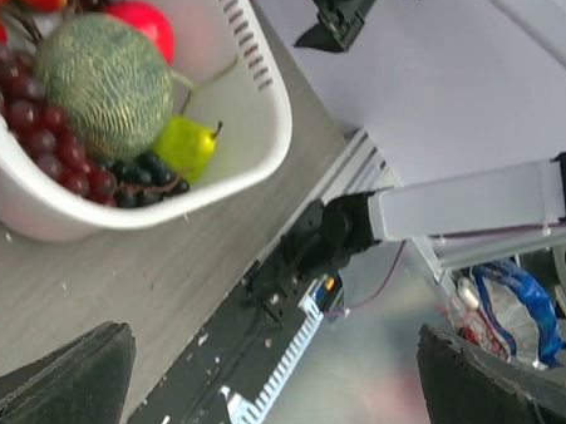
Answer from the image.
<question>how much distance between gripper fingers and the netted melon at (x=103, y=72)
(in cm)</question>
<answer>around 32.1 centimeters</answer>
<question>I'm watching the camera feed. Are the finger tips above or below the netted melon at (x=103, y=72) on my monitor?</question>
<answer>below</answer>
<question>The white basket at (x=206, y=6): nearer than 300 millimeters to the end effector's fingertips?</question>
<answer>nope</answer>
